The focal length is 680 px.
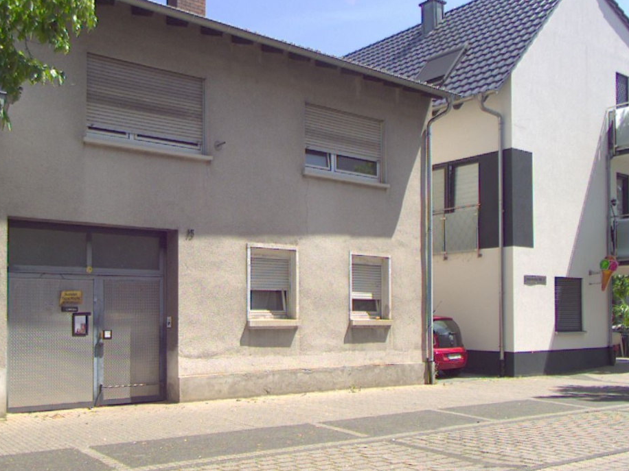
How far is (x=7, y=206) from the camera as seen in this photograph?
8.95 meters

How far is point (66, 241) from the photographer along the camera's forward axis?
9909 millimetres

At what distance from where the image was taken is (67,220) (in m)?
9.97

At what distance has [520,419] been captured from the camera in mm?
9997

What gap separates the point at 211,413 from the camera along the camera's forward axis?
938 cm

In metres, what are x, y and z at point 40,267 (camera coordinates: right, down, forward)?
(-4.06, 0.42, 9.53)

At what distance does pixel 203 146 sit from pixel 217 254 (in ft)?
5.83

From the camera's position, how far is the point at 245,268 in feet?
39.5

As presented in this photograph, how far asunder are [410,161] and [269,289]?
4.55 metres

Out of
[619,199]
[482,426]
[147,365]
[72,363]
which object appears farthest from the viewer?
[619,199]

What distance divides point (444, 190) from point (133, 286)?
10744 mm

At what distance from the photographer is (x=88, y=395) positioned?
9998 mm

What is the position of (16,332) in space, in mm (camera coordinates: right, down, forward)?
(-4321, 1336, 9217)

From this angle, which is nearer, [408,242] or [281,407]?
[281,407]

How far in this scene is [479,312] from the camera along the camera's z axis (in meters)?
18.0

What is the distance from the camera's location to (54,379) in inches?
377

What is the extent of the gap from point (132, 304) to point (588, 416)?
7.00 meters

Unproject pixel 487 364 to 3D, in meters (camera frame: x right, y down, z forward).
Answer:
(4.19, 3.12, 17.71)

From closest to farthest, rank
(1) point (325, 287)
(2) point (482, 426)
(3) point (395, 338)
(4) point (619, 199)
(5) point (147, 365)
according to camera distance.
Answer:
(2) point (482, 426), (5) point (147, 365), (1) point (325, 287), (3) point (395, 338), (4) point (619, 199)

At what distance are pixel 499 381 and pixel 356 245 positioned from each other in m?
4.16

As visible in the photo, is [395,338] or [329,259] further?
[395,338]

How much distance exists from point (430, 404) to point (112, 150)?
6325 mm

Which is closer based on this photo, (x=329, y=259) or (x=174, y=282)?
(x=174, y=282)
